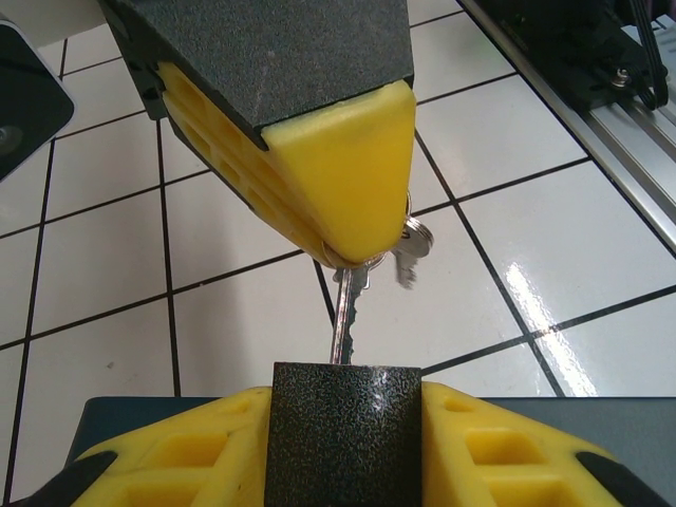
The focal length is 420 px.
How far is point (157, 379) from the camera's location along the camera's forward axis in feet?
0.818

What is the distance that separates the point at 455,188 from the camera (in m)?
0.287

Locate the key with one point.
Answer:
(340,317)

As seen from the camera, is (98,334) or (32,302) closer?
(98,334)

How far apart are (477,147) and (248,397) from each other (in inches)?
10.68

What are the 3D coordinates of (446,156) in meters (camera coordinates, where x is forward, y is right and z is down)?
(0.302, 0.080, -0.072)

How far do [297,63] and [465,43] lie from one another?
0.347 meters

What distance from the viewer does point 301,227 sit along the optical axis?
10.4 cm

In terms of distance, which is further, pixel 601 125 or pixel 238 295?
pixel 601 125

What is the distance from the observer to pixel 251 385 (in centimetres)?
23.9

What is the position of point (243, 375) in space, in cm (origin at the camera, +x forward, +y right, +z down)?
(24.3, -5.4, 7.0)

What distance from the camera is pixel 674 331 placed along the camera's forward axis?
0.722 feet

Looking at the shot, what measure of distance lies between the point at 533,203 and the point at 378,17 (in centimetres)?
22.7

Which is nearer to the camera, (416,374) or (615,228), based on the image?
(416,374)

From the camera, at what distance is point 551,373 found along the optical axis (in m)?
0.219

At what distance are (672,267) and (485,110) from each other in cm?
16.4

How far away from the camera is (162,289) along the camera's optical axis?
0.922ft

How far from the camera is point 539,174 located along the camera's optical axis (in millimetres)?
283
